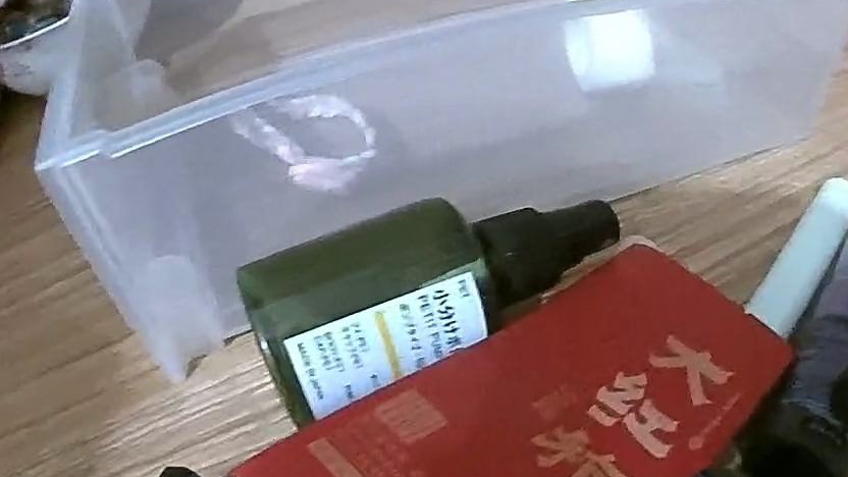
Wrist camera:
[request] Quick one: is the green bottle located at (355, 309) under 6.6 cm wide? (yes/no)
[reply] yes
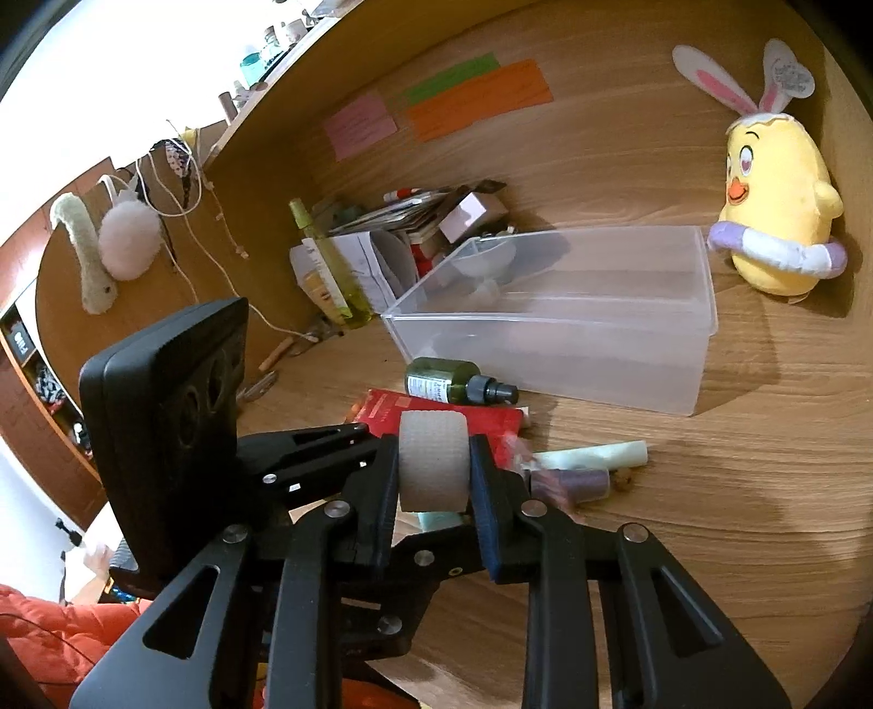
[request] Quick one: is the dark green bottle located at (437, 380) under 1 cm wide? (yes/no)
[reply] no
